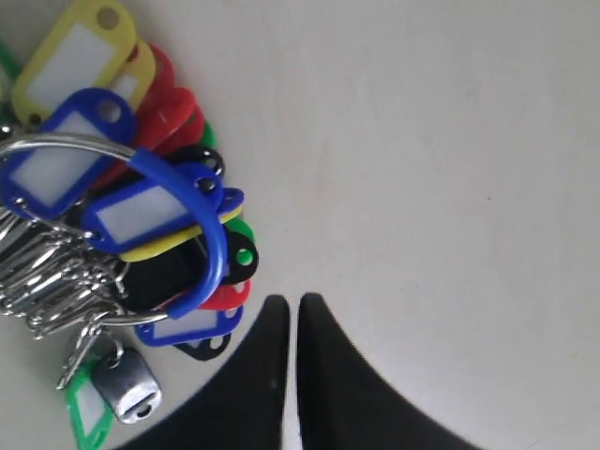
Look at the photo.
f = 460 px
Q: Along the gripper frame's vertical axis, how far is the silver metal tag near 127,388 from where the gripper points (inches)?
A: 2.6 inches down relative to the gripper axis.
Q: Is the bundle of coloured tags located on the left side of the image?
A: Yes, it is.
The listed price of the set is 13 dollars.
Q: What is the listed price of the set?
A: The listed price of the set is 13 dollars.
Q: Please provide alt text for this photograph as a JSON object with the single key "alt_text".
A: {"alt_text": "A bunch of colourful plastic key tags on a large ring, resting on a pale surface, with dark gripper fingers at the bottom edge."}
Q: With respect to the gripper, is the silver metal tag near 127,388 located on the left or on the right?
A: I'm going with left.
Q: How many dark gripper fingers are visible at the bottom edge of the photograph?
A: Two fingers.
